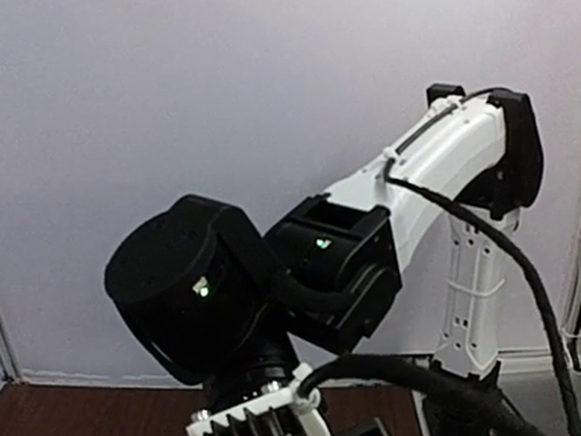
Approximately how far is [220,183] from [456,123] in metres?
0.413

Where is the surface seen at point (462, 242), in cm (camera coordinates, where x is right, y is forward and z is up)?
(16.9, 48.3, -2.3)

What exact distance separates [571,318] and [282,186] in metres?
0.520

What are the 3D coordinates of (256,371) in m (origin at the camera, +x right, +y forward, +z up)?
(-0.017, 0.239, -0.074)

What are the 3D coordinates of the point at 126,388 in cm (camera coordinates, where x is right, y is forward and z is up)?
(-27.3, 76.7, -26.6)

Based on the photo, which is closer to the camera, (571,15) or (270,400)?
(270,400)

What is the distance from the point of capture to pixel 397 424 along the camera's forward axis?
655mm

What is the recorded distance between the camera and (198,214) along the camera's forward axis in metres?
0.230

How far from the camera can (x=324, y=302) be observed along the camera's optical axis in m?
0.258

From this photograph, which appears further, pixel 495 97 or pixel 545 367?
pixel 545 367

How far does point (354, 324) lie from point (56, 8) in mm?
662

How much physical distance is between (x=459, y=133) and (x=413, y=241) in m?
0.099

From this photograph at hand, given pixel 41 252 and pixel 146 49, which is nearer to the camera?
pixel 146 49

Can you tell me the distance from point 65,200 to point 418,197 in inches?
23.75

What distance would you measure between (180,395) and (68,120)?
449 millimetres

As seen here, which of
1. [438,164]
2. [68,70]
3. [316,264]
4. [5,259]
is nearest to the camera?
[316,264]

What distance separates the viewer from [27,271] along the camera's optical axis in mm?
790

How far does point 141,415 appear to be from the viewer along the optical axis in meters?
0.705

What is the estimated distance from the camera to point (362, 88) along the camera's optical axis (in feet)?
2.201

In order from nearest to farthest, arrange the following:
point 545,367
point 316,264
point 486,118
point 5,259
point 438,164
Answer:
point 316,264
point 438,164
point 486,118
point 545,367
point 5,259

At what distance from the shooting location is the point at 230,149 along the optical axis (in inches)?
27.92

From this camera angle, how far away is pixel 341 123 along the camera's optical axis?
68.7 centimetres

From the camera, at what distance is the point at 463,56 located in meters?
0.645
